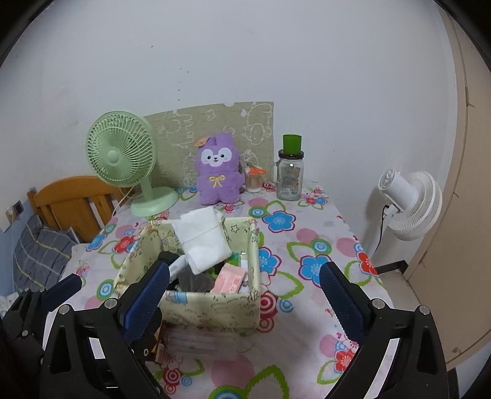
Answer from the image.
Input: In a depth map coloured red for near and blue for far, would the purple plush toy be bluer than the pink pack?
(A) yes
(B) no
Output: (A) yes
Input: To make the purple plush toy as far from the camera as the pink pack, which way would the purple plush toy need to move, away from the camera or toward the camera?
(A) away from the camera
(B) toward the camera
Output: (B) toward the camera
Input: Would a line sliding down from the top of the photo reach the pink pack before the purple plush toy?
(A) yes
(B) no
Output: (B) no
